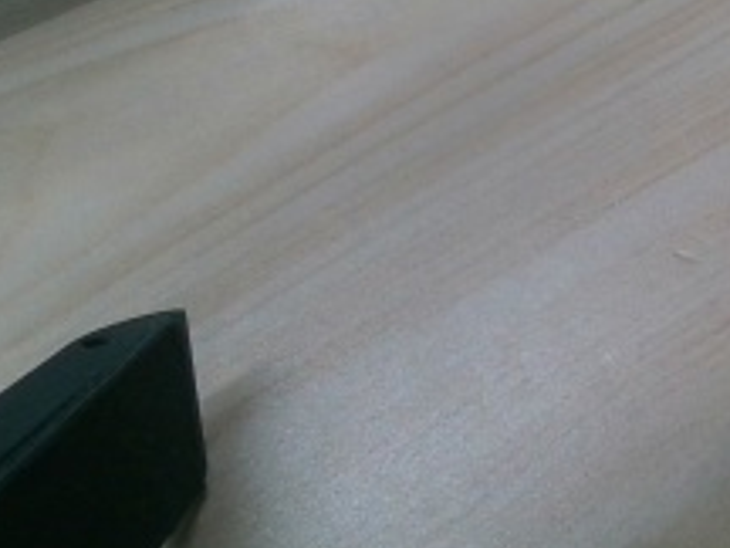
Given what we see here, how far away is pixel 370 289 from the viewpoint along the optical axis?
0.140 m

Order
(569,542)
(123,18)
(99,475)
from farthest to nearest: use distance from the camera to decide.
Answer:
(123,18) → (569,542) → (99,475)

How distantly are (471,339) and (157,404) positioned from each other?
0.062 metres

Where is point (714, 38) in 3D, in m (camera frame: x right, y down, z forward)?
(0.079, -0.053, 0.156)

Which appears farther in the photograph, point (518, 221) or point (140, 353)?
point (518, 221)

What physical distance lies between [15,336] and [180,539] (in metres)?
0.063

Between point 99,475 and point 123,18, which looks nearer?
point 99,475

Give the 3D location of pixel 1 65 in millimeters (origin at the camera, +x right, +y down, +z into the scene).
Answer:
(-80, -47, 179)

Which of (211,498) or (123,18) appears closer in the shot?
(211,498)

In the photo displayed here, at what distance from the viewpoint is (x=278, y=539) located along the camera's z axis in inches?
4.85

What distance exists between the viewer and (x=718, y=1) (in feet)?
0.525

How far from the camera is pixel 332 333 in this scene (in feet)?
0.452

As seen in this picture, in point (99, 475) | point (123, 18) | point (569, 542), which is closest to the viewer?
point (99, 475)

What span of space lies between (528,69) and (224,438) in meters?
0.099

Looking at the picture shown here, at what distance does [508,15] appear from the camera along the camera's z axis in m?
0.167

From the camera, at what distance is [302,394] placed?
133 millimetres

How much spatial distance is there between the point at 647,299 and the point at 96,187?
0.113m

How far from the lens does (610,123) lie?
150 mm

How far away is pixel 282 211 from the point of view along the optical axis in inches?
5.95

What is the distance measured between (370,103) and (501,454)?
81 mm

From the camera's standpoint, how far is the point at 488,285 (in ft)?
0.450

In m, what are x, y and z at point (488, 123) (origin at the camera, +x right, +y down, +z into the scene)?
(0.027, -0.032, 0.154)

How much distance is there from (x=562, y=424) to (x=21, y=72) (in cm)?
14.1
